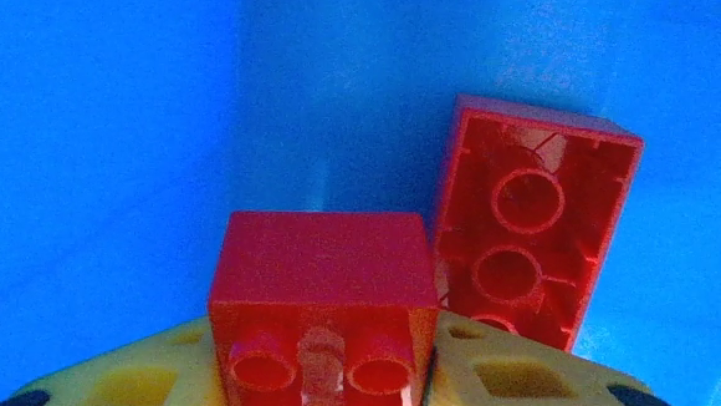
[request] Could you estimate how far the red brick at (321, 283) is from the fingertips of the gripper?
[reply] About 3.0 centimetres from the red brick at (321, 283).
